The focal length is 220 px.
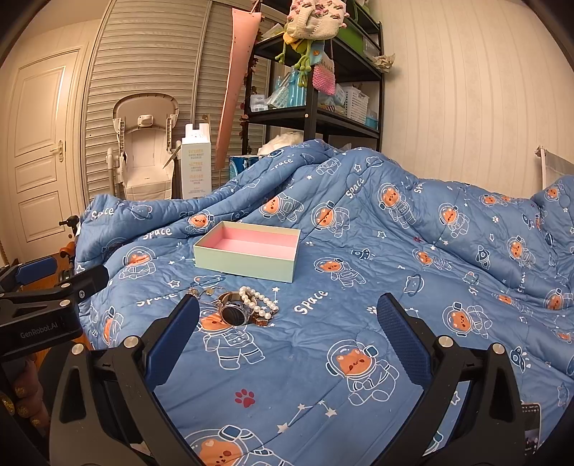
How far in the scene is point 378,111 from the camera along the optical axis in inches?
51.10

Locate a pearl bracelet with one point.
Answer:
(258,301)

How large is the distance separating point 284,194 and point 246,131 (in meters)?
0.788

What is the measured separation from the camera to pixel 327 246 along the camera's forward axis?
557mm

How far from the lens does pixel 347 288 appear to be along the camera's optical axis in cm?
38.8

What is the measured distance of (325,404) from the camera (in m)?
0.179

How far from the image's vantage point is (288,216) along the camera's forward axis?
0.591 metres

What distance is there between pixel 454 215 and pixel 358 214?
0.290 metres

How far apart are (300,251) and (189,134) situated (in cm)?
59.3

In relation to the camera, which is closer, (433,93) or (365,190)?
(365,190)

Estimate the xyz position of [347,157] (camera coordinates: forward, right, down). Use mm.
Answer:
(604, 178, -215)

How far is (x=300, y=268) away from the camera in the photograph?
17.80 inches

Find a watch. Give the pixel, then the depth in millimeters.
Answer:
[233, 314], 293 millimeters

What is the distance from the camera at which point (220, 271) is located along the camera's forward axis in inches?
16.41

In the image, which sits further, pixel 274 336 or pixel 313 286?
pixel 313 286

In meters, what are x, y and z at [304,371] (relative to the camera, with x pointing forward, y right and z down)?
(0.223, 0.021, 0.165)

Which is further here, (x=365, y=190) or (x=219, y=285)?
(x=365, y=190)

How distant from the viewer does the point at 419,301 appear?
344 mm

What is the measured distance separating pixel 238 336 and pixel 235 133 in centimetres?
182.7
